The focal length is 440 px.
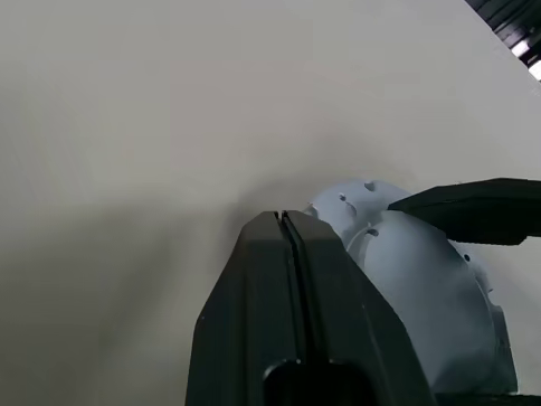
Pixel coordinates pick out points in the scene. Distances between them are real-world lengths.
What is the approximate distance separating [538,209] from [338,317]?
0.425 feet

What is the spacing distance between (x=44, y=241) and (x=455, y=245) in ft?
0.487

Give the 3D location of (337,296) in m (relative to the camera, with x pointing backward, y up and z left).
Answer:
(-0.066, -0.014, -0.010)

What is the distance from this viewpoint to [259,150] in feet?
0.620

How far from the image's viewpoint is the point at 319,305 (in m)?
0.065

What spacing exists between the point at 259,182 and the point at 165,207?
0.046 m

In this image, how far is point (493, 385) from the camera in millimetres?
135

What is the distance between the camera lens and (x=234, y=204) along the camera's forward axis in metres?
0.167

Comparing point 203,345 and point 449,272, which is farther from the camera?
point 449,272

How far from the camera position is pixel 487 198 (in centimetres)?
15.8

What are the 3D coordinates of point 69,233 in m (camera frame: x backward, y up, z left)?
(-0.123, -0.009, 0.058)

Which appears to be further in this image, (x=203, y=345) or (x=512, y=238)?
(x=512, y=238)

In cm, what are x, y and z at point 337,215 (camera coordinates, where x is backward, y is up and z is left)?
(-14.1, -0.4, -2.1)

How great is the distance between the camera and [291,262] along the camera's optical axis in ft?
0.242

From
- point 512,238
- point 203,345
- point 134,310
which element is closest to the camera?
point 203,345

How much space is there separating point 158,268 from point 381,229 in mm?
73

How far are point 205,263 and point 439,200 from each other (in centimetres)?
8.5

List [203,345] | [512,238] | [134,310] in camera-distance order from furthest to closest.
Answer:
[512,238], [134,310], [203,345]

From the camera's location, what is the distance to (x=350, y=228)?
14.1 centimetres

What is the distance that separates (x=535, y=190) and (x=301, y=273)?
0.124m

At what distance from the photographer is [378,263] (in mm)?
137

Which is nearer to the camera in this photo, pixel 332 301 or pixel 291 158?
pixel 332 301

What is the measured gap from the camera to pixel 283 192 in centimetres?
18.5
